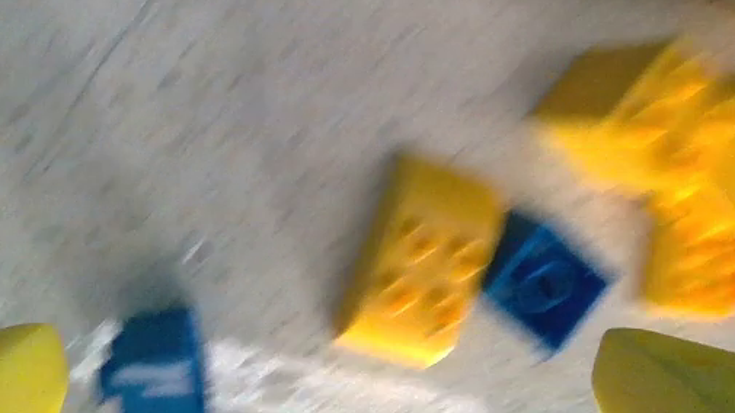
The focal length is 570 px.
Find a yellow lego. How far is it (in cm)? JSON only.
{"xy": [434, 234], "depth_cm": 16.1}
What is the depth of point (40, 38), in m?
0.16
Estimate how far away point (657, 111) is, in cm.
14.9
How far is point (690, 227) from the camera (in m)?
0.18
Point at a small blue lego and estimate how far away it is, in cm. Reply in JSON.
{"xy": [153, 370], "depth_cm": 14.1}
